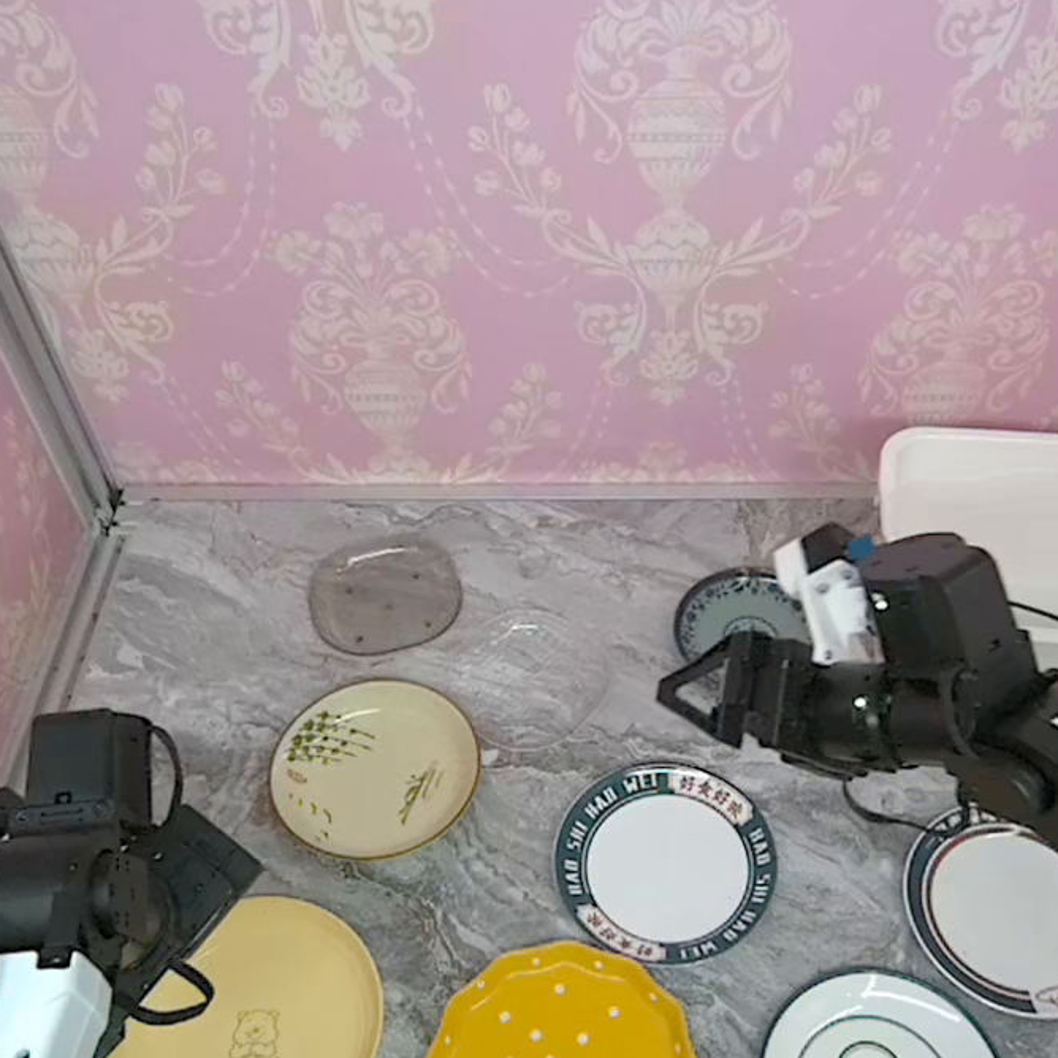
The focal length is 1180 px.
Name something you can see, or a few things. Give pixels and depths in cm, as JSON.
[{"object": "smoky grey glass plate", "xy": [374, 596], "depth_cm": 115.1}]
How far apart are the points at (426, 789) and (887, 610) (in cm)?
52.4
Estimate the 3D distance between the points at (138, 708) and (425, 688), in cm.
26.9
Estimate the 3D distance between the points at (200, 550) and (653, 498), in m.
0.47
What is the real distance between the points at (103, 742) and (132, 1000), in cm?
17.0
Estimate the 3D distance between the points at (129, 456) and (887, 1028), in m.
0.93
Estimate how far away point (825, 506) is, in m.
1.23
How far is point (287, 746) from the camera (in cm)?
101.1
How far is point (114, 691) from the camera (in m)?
1.08
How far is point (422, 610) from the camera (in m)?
1.14
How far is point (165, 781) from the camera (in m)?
1.02
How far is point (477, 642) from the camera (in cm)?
111.1
